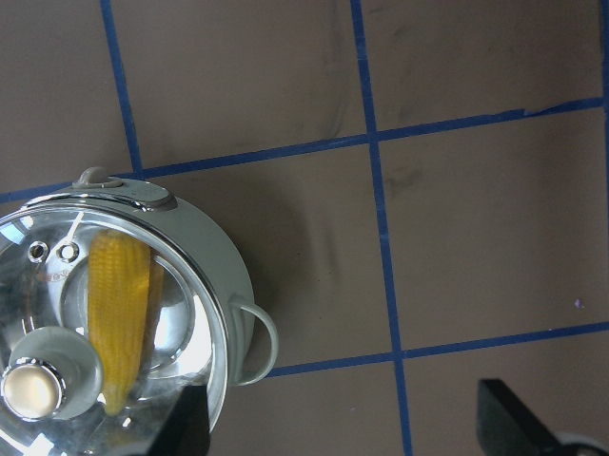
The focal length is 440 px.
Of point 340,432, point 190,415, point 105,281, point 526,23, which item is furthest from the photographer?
point 340,432

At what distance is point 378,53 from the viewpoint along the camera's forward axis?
42.9cm

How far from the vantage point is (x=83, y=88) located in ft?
1.437

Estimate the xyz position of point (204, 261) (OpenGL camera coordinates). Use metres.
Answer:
(-0.082, -0.029, -0.341)

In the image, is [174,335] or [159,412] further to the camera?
[174,335]

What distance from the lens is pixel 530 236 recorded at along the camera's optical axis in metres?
0.456

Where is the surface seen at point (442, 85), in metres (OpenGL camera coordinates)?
(0.130, 0.138, -0.433)

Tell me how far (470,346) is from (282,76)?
13.67 inches

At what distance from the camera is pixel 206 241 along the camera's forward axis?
14.56 inches

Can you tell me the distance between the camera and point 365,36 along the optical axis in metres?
0.426

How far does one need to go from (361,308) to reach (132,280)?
0.759 feet

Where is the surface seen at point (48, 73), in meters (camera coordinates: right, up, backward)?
(-0.261, 0.151, -0.436)

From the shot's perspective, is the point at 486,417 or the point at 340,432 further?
the point at 340,432

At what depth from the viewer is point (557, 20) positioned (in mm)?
421

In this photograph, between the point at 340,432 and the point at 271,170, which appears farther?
the point at 340,432

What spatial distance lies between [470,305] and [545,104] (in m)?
0.217

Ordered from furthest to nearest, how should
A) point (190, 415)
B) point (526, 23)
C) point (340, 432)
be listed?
1. point (340, 432)
2. point (526, 23)
3. point (190, 415)

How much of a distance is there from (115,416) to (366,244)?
284 millimetres

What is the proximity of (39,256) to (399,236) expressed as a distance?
341 mm

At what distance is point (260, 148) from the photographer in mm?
446

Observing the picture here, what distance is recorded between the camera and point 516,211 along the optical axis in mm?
453

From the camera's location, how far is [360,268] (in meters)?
0.465

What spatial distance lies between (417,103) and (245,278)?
0.790ft
